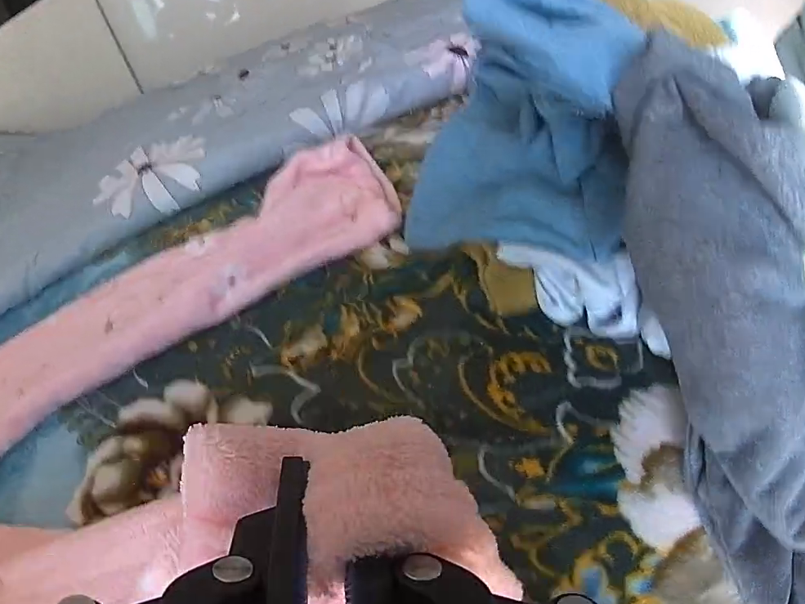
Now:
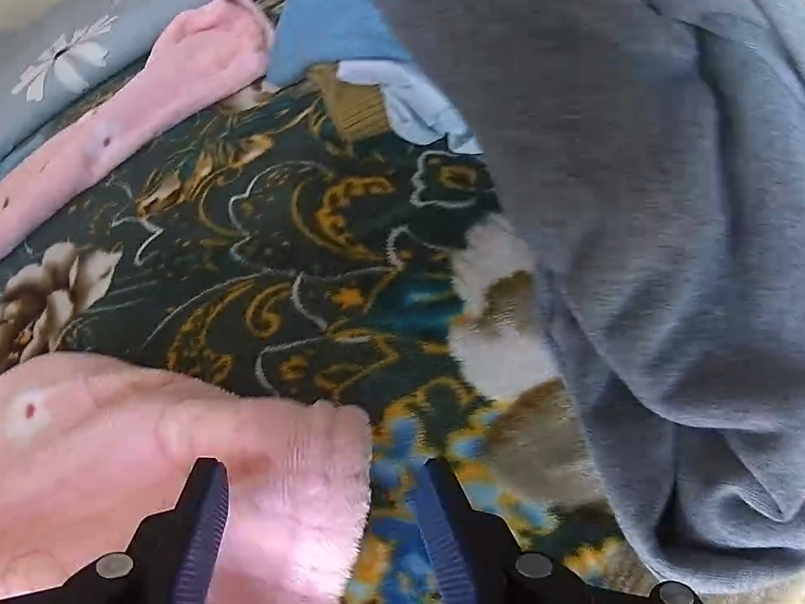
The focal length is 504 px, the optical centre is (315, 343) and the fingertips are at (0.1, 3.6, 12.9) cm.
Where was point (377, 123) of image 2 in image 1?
[527, 301]
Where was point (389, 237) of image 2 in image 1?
[556, 413]
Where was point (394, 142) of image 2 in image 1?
[541, 320]
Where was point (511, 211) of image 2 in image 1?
[690, 402]
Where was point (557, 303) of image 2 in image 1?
[712, 471]
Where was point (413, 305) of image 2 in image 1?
[587, 474]
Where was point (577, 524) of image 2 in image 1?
out of view
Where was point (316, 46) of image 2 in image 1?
[472, 223]
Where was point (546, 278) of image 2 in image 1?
[698, 450]
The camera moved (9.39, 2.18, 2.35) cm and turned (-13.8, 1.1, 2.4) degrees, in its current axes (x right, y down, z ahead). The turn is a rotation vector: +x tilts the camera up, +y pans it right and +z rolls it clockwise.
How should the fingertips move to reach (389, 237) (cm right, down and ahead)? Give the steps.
In image 1: (556, 413)
Lens distortion: too large to triangulate
Depth ≈ 23.5 cm
Right of the camera ≈ 3.5 cm
Down from the camera ≈ -5.1 cm
Offset = (right, down, depth) - fingertips = (3.5, -5.1, 23.5) - (0.1, 3.6, 12.9) = (3.4, -8.7, 10.6) cm
Would the fingertips close on that exact spot? no
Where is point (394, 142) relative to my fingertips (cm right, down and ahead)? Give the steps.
In image 1: (541, 320)
Lens distortion: too large to triangulate
Depth ≈ 27.3 cm
Right of the camera ≈ 4.6 cm
Down from the camera ≈ -11.6 cm
Offset = (right, down, depth) - fingertips = (4.6, -11.6, 27.3) - (0.1, 3.6, 12.9) = (4.5, -15.2, 14.4) cm
Would the fingertips close on that exact spot? no
